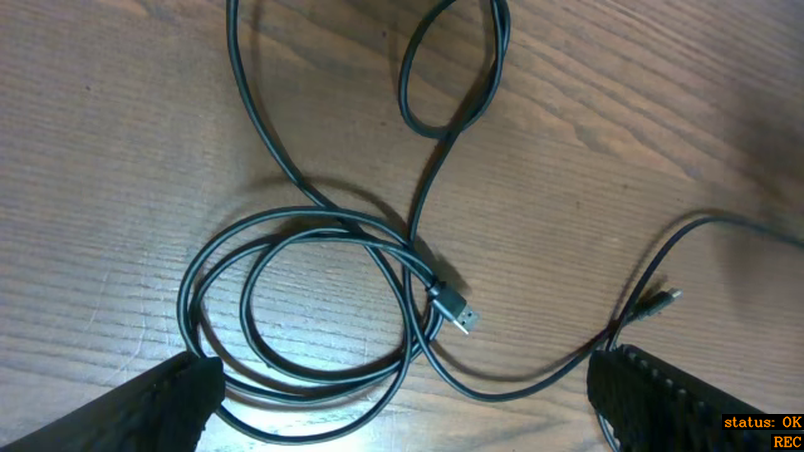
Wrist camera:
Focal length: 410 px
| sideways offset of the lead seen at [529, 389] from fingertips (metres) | right 0.08 |
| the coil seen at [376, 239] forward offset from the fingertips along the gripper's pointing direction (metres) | 0.13 |
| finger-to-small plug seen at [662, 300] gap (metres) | 0.26 |
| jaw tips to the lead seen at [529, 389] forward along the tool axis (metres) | 0.12 |
